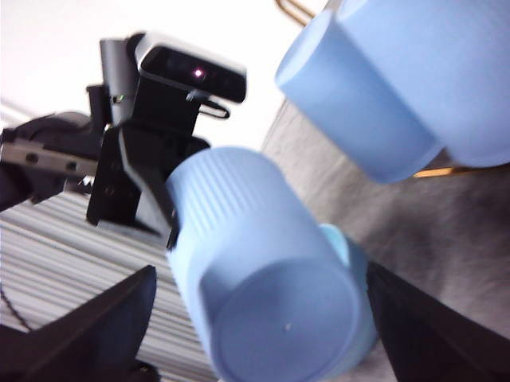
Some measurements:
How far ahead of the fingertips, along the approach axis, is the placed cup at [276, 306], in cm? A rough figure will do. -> 1 centimeter
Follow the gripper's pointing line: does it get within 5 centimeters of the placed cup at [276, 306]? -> yes
